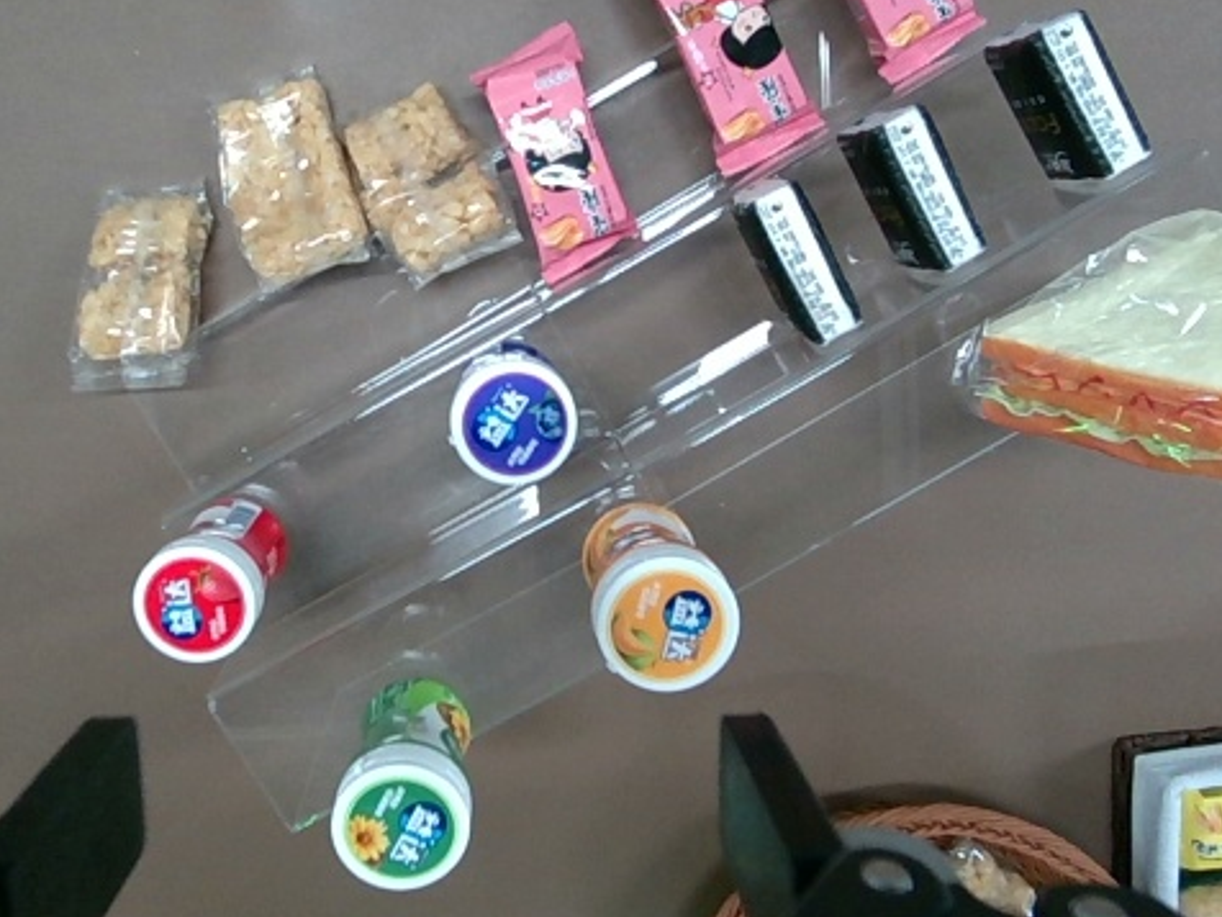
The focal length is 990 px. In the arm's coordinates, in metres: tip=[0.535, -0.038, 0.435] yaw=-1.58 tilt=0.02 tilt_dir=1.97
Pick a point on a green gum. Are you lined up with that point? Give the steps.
Green gum: at (406, 810)
Going straight down, the gripper lands at: (493, 424)
Gap right in the picture ~ -0.036 m
Gap up in the picture ~ -0.142 m
Picture right, in the arm's axes = (cos(yaw), sin(yaw)) = (cos(-1.58), sin(-1.58)) = (-0.009, -1.000)
Picture up, in the arm's axes = (-sin(yaw), cos(yaw)) = (1.000, -0.009)
Move = gap right * picture right + gap up * picture up = -0.036 * (-0.009, -1.000) + (-0.142) * (1.000, -0.009) = (-0.142, 0.037) m
New position = tip + move = (0.535, -0.038) + (-0.142, 0.037) = (0.393, -0.001) m
Length of the move = sqrt((-0.142)**2 + 0.037**2) = 0.147 m
Lined up (within 0.02 m)? 0.147 >= 0.02, so no
